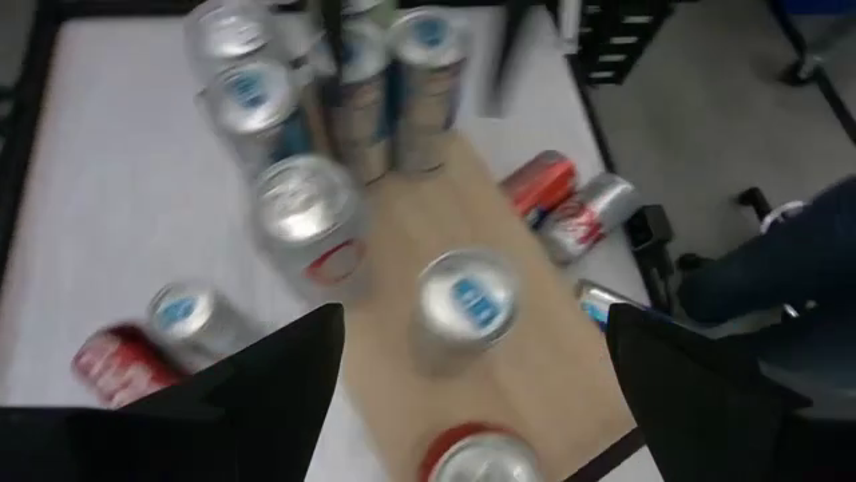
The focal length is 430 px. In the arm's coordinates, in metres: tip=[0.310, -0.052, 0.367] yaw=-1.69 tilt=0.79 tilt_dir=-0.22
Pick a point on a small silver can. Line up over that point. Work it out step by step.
Small silver can: at (468, 293)
Spot straight below the gripper: (417, 403)
Gap right in the picture ≈ 0.016 m
Gap up in the picture ≈ 0.039 m
Picture right, in the arm's axes = (cos(yaw), sin(yaw)) = (cos(-1.69), sin(-1.69)) = (-0.119, -0.993)
Picture up, in the arm's axes = (-sin(yaw), cos(yaw)) = (0.993, -0.119)
Move = gap right × picture right + gap up × picture up = 0.016 × (-0.119, -0.993) + 0.039 × (0.993, -0.119) = (0.037, -0.021) m
New position = tip + move = (0.310, -0.052) + (0.037, -0.021) = (0.347, -0.073) m
Distance to move = √(0.037² + (-0.021)²) = 0.043 m
Lined up before moving (within 0.02 m)? 0.043 ≥ 0.02, so no
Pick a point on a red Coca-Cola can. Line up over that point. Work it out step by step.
Red Coca-Cola can: at (121, 363)
Spot straight below the gripper: (417, 403)
Gap right in the picture ≈ -0.259 m
Gap up in the picture ≈ 0.038 m
Picture right, in the arm's axes = (cos(yaw), sin(yaw)) = (cos(-1.69), sin(-1.69)) = (-0.119, -0.993)
Picture up, in the arm's axes = (-sin(yaw), cos(yaw)) = (0.993, -0.119)
Move = gap right × picture right + gap up × picture up = -0.259 × (-0.119, -0.993) + 0.038 × (0.993, -0.119) = (0.069, 0.253) m
New position = tip + move = (0.310, -0.052) + (0.069, 0.253) = (0.379, 0.201) m
Distance to move = √(0.069² + 0.253²) = 0.262 m
Lined up before moving (within 0.02 m)? 0.262 ≥ 0.02, so no
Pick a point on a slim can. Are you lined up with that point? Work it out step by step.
Slim can: at (310, 220)
Spot straight below the gripper: (417, 403)
Gap right in the picture ≈ -0.065 m
Gap up in the picture ≈ 0.082 m
Picture right, in the arm's axes = (cos(yaw), sin(yaw)) = (cos(-1.69), sin(-1.69)) = (-0.119, -0.993)
Picture up, in the arm's axes = (-sin(yaw), cos(yaw)) = (0.993, -0.119)
Move = gap right × picture right + gap up × picture up = -0.065 × (-0.119, -0.993) + 0.082 × (0.993, -0.119) = (0.089, 0.055) m
New position = tip + move = (0.310, -0.052) + (0.089, 0.055) = (0.399, 0.003) m
Distance to move = √(0.089² + 0.055²) = 0.105 m
Lined up (within 0.02 m)? 0.105 ≥ 0.02, so no
